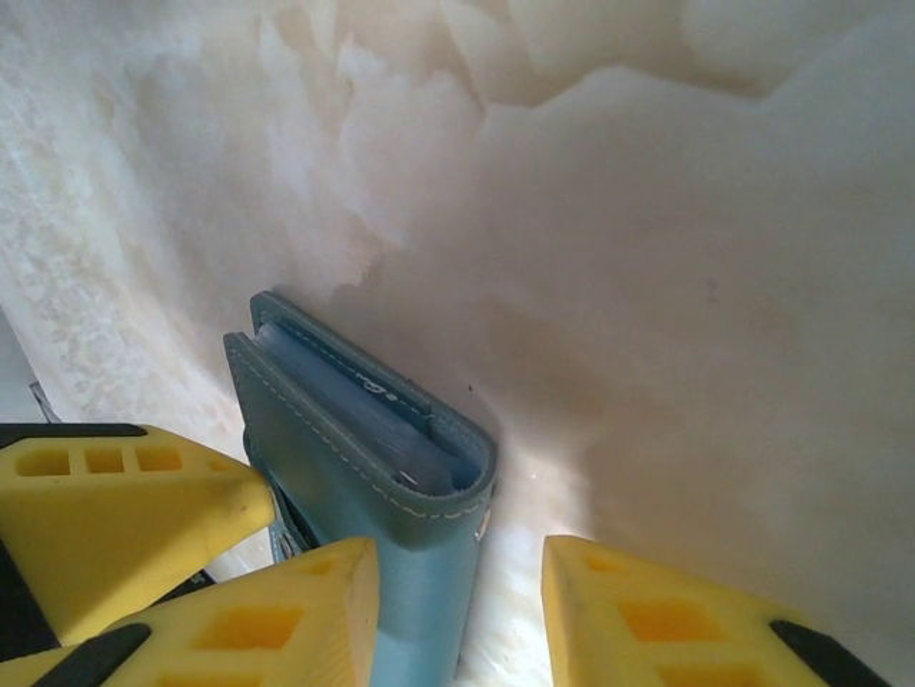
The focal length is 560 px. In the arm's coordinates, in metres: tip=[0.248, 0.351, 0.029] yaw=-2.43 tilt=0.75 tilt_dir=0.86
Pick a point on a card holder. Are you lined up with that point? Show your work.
Card holder: pixel (338, 483)
Where the gripper would land if it went straight down: (492, 533)
Gap right in the picture ≈ -0.029 m
Gap up in the picture ≈ 0.001 m
Picture right, in the arm's axes = (cos(yaw), sin(yaw)) = (cos(-2.43), sin(-2.43)) = (-0.757, -0.653)
Picture up, in the arm's axes = (-sin(yaw), cos(yaw)) = (0.653, -0.757)
Move = gap right × picture right + gap up × picture up = -0.029 × (-0.757, -0.653) + 0.001 × (0.653, -0.757) = (0.023, 0.018) m
Goal = tip + move = (0.248, 0.351) + (0.023, 0.018) = (0.271, 0.369) m
Length of the move = √(0.023² + 0.018²) = 0.029 m
Lined up (within 0.02 m)? 0.029 ≥ 0.02, so no
